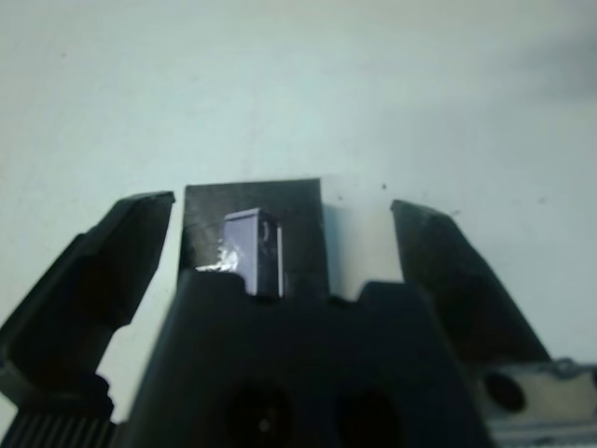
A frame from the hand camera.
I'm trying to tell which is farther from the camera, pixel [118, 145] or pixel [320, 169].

pixel [118, 145]

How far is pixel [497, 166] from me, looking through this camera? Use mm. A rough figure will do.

108

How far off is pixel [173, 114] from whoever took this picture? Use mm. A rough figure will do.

140

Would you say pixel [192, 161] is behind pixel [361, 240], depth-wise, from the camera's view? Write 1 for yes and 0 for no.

1

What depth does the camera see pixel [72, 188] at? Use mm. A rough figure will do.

132

